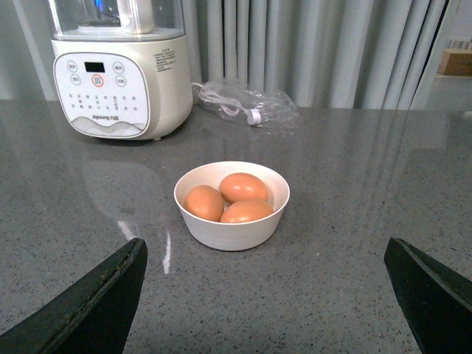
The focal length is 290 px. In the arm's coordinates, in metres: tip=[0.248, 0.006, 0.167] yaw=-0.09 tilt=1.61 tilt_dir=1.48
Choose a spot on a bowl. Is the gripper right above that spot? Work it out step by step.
Bowl: at (221, 235)
Going straight down, the gripper lands: below the image
Gap right in the image ≈ -0.023 m
Gap up in the image ≈ 0.133 m
Image right, in the arm's axes = (cos(yaw), sin(yaw)) = (cos(-0.09), sin(-0.09)) = (0.996, -0.090)
Image up, in the arm's axes = (-sin(yaw), cos(yaw)) = (0.090, 0.996)
Move = gap right · image right + gap up · image up = -0.023 · (0.996, -0.090) + 0.133 · (0.090, 0.996) = (-0.011, 0.135) m
Target = tip + move = (0.248, 0.006) + (-0.011, 0.135) = (0.237, 0.141) m
Length of the move = √((-0.011)² + 0.135²) = 0.135 m
Lined up (within 0.02 m)? 0.135 ≥ 0.02, so no
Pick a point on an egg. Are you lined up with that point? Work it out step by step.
Egg: at (241, 186)
Going straight down, the gripper lands: below the image
Gap right in the image ≈ -0.003 m
Gap up in the image ≈ 0.205 m
Image right, in the arm's axes = (cos(yaw), sin(yaw)) = (cos(-0.09), sin(-0.09)) = (0.996, -0.090)
Image up, in the arm's axes = (-sin(yaw), cos(yaw)) = (0.090, 0.996)
Move = gap right · image right + gap up · image up = -0.003 · (0.996, -0.090) + 0.205 · (0.090, 0.996) = (0.015, 0.204) m
Target = tip + move = (0.248, 0.006) + (0.015, 0.204) = (0.263, 0.210) m
Length of the move = √(0.015² + 0.204²) = 0.205 m
Lined up (within 0.02 m)? 0.205 ≥ 0.02, so no
